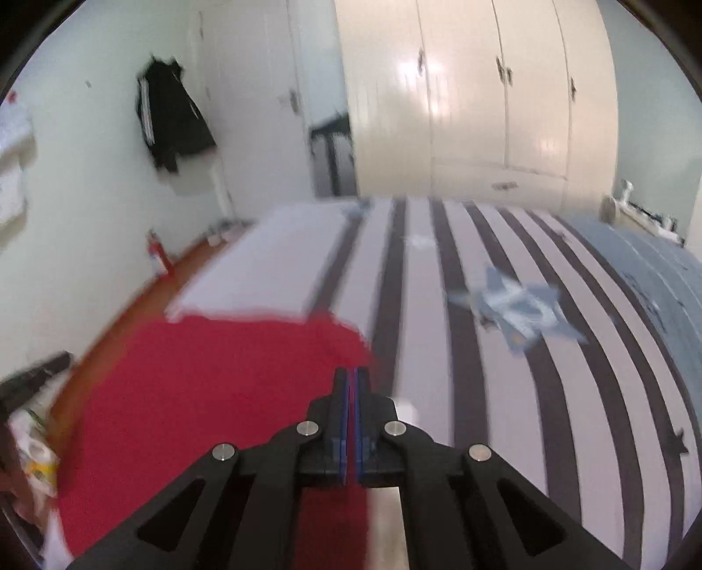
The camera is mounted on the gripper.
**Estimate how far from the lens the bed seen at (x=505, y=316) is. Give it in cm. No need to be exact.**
About 34 cm.

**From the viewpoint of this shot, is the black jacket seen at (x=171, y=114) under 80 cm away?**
No.

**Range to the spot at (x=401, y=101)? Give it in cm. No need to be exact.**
About 101 cm.

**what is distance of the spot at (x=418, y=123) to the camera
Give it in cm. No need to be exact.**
About 107 cm.

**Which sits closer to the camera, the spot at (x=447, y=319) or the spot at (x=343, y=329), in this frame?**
The spot at (x=343, y=329).

